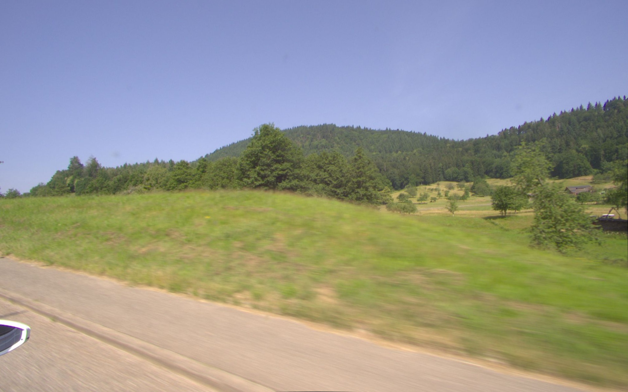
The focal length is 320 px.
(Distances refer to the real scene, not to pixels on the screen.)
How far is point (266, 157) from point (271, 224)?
4453 centimetres

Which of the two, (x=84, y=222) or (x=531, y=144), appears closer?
(x=84, y=222)

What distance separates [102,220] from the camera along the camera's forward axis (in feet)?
32.8

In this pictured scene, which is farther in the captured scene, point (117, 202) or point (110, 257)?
point (117, 202)

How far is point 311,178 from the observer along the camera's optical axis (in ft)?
223

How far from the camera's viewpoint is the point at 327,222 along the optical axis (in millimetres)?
7351

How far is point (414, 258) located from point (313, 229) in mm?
2334

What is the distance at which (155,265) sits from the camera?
6.09m

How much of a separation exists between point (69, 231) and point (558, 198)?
145 ft

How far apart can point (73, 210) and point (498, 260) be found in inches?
561

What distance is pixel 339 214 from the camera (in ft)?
27.1

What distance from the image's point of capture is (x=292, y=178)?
51.5 m

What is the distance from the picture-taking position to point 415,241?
5921 mm

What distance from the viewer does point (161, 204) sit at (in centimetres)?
1098

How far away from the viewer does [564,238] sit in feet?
117

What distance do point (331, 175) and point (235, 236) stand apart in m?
61.3

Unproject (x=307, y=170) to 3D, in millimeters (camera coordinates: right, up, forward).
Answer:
(-1266, 5959, 62169)

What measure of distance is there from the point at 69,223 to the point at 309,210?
7972 millimetres

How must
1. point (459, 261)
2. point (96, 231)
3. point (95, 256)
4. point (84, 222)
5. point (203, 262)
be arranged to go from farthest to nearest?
point (84, 222) > point (96, 231) > point (95, 256) > point (203, 262) > point (459, 261)

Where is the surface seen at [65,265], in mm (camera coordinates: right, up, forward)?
(-5596, -1363, 7214)

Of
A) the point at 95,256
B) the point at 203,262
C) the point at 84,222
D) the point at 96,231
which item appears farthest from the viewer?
the point at 84,222

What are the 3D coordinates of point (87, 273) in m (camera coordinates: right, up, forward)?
(-4.74, -1.44, 6.70)

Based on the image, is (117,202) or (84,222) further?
(117,202)
